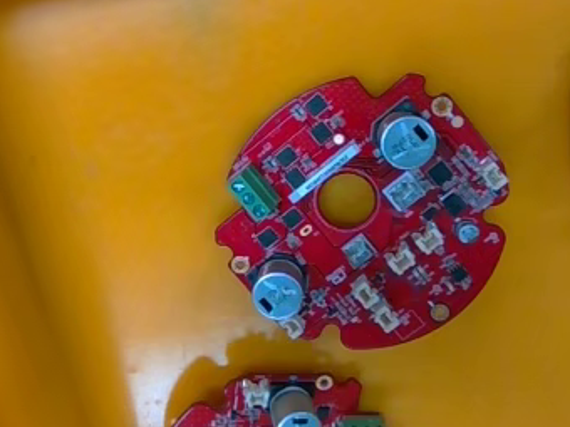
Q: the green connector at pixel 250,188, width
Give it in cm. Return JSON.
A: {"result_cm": 1.1}
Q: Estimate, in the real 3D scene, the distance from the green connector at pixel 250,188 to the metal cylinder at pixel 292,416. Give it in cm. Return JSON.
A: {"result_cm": 8.1}
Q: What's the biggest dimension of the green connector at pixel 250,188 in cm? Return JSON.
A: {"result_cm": 1.6}
